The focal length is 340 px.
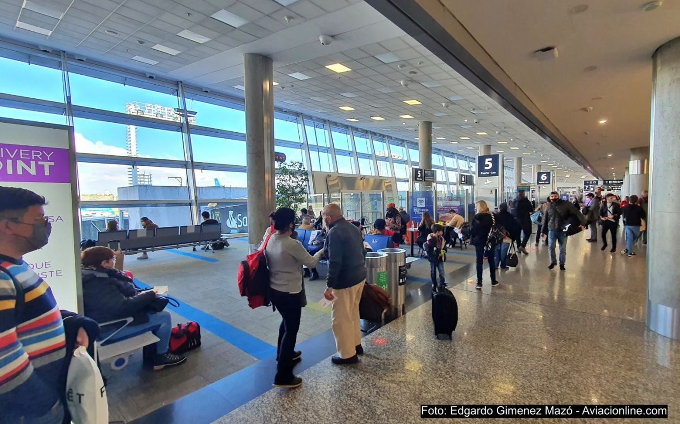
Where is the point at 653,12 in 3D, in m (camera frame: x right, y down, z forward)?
(2.97, -1.89, 3.17)

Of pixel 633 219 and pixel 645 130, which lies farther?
pixel 645 130

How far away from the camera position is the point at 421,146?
56.6 ft

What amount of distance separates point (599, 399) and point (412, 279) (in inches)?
159

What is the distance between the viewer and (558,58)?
14.3ft

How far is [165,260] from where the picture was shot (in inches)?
368

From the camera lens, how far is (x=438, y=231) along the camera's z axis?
5527 millimetres

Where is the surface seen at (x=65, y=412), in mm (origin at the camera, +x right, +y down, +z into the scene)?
(-1122, 821, 1371)

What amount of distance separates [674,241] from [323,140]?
53.0ft

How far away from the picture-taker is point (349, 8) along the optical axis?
6961 mm

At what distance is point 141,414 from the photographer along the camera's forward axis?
2.57 meters

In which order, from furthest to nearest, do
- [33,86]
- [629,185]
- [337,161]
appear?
[337,161] → [629,185] → [33,86]

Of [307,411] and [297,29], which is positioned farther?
[297,29]

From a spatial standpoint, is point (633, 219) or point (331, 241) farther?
point (633, 219)

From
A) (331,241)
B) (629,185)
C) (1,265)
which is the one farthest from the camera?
(629,185)

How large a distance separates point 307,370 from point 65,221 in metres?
2.24

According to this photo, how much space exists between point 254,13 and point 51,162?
6531 mm

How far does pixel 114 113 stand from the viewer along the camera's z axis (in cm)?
1097

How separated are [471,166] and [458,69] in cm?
3311

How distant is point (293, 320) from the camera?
9.43 ft

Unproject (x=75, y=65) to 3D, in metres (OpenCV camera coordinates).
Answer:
(-8.15, -4.50, 10.34)

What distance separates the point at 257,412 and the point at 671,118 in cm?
506

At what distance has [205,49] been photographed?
9.16 m
